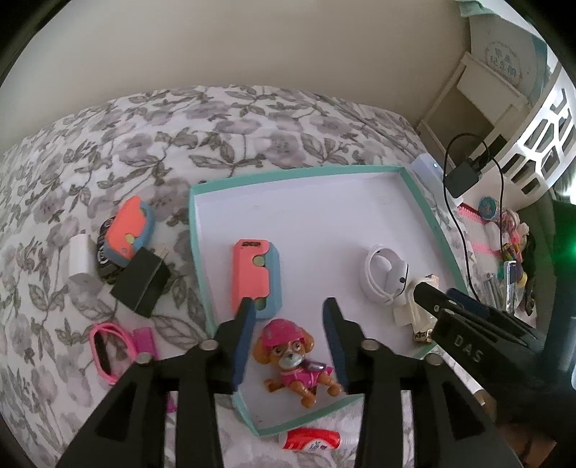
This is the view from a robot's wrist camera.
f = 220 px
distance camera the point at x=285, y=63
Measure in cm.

34.3 cm

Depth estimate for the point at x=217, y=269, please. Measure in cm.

19.8 cm

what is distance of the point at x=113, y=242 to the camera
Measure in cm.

14.5 cm

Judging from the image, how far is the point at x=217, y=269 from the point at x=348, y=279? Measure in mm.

129 mm

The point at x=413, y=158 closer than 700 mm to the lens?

yep

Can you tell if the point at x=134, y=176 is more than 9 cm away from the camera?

yep

